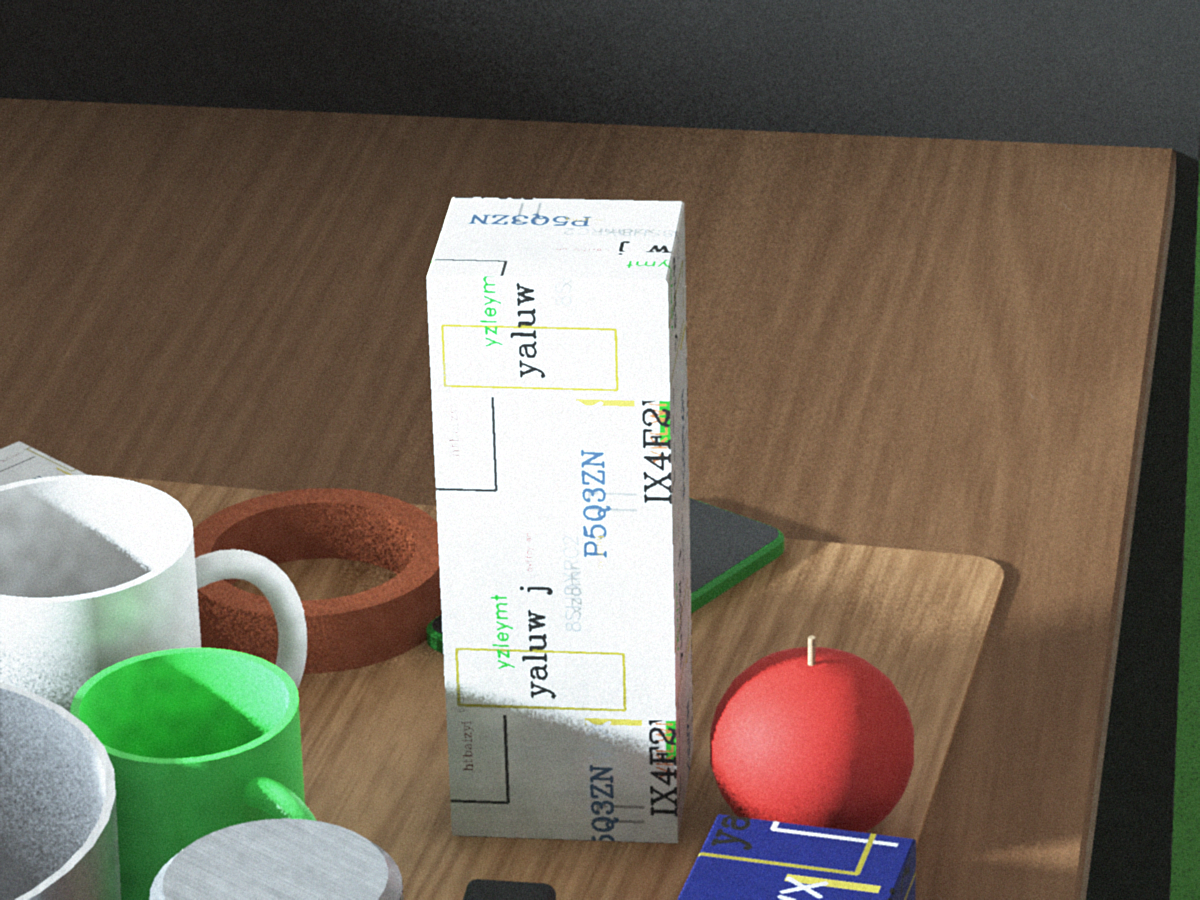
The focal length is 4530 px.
Query: I need the actual distance from the point at (x=282, y=892) to the box at (x=563, y=516), not the on-screen one. (in m) Answer in a sentence.
Result: It comes to 0.21m.
Query: Estimate how far from the lens the box at (x=563, y=516) is. (in m) Tell me briefly.
Result: Around 1.48m.
Query: At what distance from the camera does the point at (x=97, y=700) appear, in m? Tell me briefly.
Result: Roughly 1.47m from the viewpoint.
Query: I'd like to know the distance between the point at (x=26, y=456) and the point at (x=97, y=700). (in m) Answer in a sentence.
Result: I get 0.28m.
Query: Quick sanity check: the point at (x=282, y=892) more than 2m out from the camera?
Result: no
Query: How far does the camera sit from the point at (x=933, y=271), in m? Tell me briefly.
Result: 1.94m.
Query: Depth of the point at (x=26, y=456) from the viewer, in m? Answer in a sentence.
Result: I'd say 1.74m.
Query: Along the viewing direction, how far away is the point at (x=428, y=670), in m? Answer in a sentence.
Result: The camera is 1.64m from the point at (x=428, y=670).
